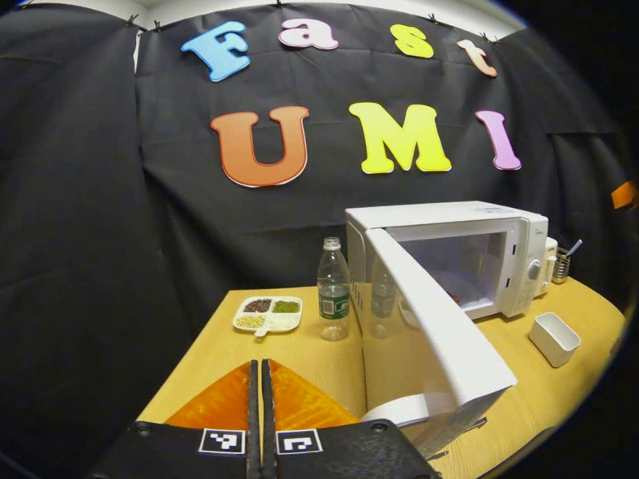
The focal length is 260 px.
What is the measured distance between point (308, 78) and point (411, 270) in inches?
32.84

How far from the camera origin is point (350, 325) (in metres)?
0.481

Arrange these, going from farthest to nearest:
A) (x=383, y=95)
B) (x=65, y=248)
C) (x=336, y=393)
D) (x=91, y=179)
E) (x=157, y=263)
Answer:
(x=383, y=95)
(x=157, y=263)
(x=91, y=179)
(x=65, y=248)
(x=336, y=393)

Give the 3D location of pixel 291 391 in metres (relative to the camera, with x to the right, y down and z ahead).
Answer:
(-0.009, 0.076, 0.096)

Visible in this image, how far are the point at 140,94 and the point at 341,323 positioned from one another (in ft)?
3.187

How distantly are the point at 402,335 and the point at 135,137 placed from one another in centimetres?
85.5

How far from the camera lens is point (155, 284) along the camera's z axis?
642 mm

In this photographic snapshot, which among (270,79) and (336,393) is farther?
(270,79)

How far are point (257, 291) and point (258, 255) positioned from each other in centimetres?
13.0

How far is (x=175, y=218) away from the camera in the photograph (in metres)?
0.702

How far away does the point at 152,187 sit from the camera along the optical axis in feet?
2.160

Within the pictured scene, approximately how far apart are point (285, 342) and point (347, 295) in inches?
6.20

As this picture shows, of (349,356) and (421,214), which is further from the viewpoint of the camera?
(421,214)

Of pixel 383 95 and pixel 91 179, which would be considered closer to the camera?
pixel 91 179

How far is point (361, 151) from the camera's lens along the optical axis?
788 mm

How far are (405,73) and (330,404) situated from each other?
109.3cm

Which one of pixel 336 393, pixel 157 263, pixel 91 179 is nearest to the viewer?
pixel 336 393

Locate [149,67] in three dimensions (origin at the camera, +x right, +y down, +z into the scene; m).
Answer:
(-0.544, -0.721, 0.570)

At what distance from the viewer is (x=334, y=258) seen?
452 mm

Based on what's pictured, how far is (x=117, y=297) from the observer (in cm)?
51.9

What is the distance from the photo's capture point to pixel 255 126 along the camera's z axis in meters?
0.722

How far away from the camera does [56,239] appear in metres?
0.361

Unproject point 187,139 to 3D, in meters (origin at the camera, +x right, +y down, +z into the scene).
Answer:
(-0.392, -0.364, 0.675)
